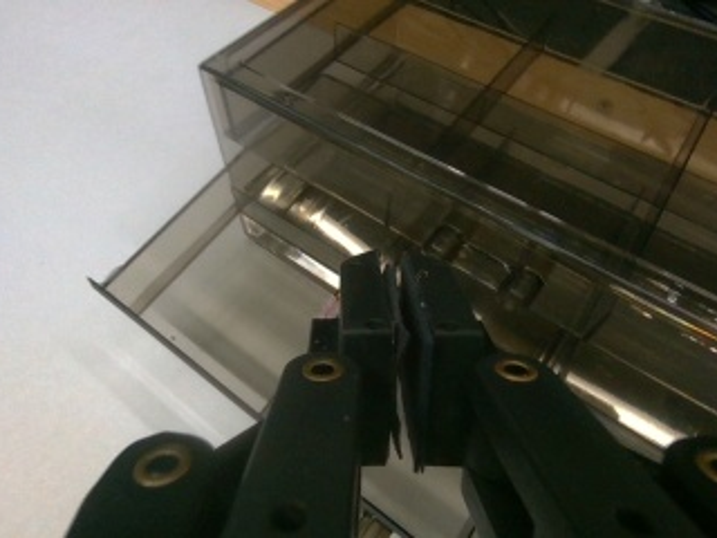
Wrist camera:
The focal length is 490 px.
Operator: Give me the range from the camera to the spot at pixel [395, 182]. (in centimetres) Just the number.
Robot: 15.2
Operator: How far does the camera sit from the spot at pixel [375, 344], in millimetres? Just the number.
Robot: 80
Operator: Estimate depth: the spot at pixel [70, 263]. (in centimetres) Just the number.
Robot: 24.5
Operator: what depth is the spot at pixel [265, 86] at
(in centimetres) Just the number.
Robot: 16.4
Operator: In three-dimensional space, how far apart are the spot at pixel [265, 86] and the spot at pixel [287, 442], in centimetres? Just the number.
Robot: 13.6
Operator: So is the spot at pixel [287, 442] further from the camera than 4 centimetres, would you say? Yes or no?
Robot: yes
